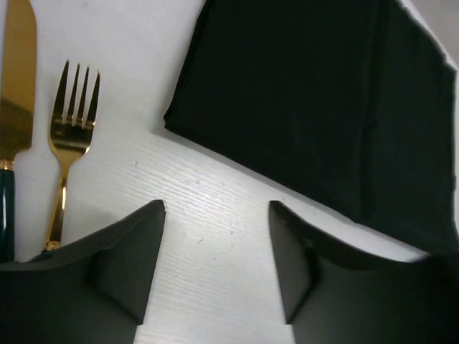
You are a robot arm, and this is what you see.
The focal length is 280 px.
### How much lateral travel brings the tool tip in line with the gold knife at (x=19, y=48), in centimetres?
About 11.8 cm to the left, I think.

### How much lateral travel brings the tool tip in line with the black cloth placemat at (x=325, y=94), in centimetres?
About 10.4 cm to the right, I think.

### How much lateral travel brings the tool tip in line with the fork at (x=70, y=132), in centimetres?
About 9.3 cm to the left, I think.

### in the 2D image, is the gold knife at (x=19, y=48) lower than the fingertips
No.

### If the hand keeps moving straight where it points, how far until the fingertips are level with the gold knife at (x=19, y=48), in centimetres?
8.0 cm along the approach axis.

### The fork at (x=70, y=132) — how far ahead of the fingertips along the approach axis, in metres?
0.047 m forward.

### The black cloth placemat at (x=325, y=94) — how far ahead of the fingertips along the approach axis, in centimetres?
Something like 16.6 cm.

